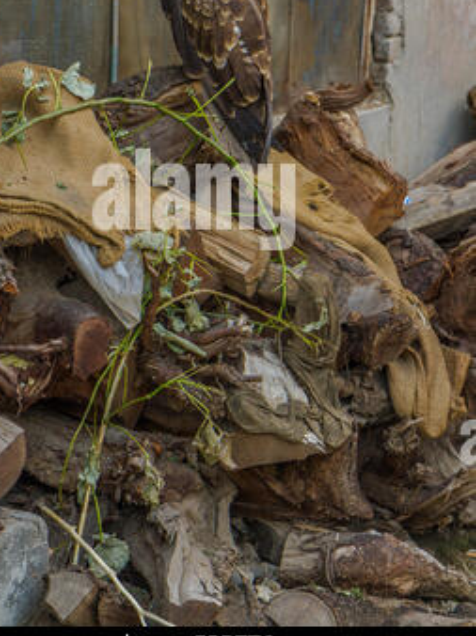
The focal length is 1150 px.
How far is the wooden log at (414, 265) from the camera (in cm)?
476.2
